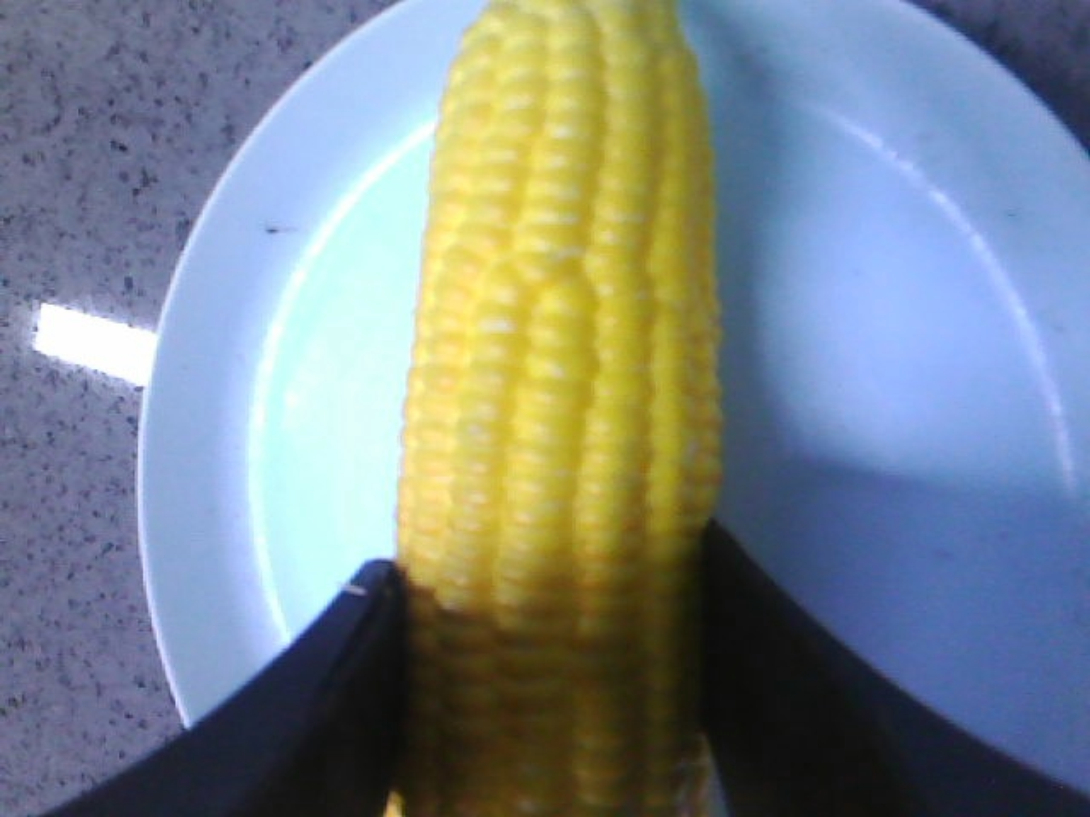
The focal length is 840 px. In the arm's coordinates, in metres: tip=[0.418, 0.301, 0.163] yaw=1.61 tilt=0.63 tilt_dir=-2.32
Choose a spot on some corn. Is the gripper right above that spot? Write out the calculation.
Corn: at (562, 392)
Where the gripper would land: (561, 618)
Gap right in the picture ≈ 0.008 m
Gap up in the picture ≈ 0.030 m
Picture right, in the arm's axes = (cos(yaw), sin(yaw)) = (cos(1.61), sin(1.61)) = (-0.039, 0.999)
Picture up, in the arm's axes = (-sin(yaw), cos(yaw)) = (-0.999, -0.039)
Move = gap right × picture right + gap up × picture up = 0.008 × (-0.039, 0.999) + 0.030 × (-0.999, -0.039) = (-0.030, 0.007) m
New position = tip + move = (0.418, 0.301) + (-0.030, 0.007) = (0.388, 0.308) m
Length of the move = √((-0.030)² + 0.007²) = 0.031 m
Lined up (within 0.02 m)? 0.031 ≥ 0.02, so no
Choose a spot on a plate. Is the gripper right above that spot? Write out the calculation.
Plate: at (886, 307)
Where the gripper would land: (561, 618)
Gap right in the picture ≈ 0.040 m
Gap up in the picture ≈ 0.044 m
Picture right, in the arm's axes = (cos(yaw), sin(yaw)) = (cos(1.61), sin(1.61)) = (-0.039, 0.999)
Picture up, in the arm's axes = (-sin(yaw), cos(yaw)) = (-0.999, -0.039)
Move = gap right × picture right + gap up × picture up = 0.040 × (-0.039, 0.999) + 0.044 × (-0.999, -0.039) = (-0.046, 0.038) m
New position = tip + move = (0.418, 0.301) + (-0.046, 0.038) = (0.372, 0.339) m
Length of the move = √((-0.046)² + 0.038²) = 0.060 m
Lined up (within 0.02 m)? 0.060 ≥ 0.02, so no
